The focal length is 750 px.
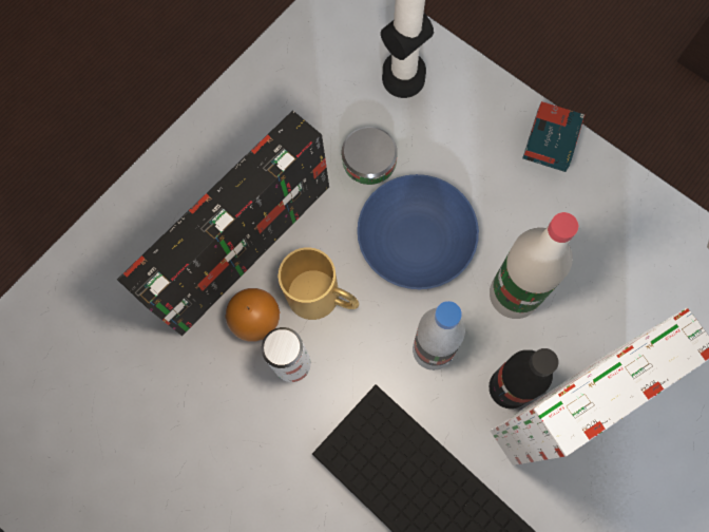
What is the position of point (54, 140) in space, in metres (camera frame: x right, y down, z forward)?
(-0.856, -0.357, 2.176)

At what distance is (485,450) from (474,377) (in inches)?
4.02

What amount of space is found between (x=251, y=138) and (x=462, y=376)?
0.490 metres

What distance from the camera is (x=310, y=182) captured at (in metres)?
1.073

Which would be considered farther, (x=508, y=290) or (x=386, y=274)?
(x=386, y=274)

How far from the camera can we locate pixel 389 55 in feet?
3.879

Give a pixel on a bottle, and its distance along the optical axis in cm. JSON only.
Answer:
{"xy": [439, 336], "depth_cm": 90.6}

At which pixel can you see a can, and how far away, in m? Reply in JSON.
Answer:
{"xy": [286, 354], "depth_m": 0.947}

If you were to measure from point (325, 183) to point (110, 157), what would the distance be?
1.232 meters

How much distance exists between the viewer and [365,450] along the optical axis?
102.5 cm

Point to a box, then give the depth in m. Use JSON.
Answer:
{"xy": [553, 136], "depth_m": 1.138}

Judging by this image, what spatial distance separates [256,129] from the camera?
1186 mm

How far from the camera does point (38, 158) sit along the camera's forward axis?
2161 mm

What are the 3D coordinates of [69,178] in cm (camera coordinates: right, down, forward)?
(-80.2, -24.5, 214.1)

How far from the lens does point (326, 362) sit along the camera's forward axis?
1.078 meters

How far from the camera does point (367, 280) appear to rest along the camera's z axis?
1.111m

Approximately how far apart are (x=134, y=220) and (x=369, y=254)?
0.362m

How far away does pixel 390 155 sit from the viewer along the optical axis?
44.47 inches

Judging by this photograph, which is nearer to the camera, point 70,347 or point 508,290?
point 508,290
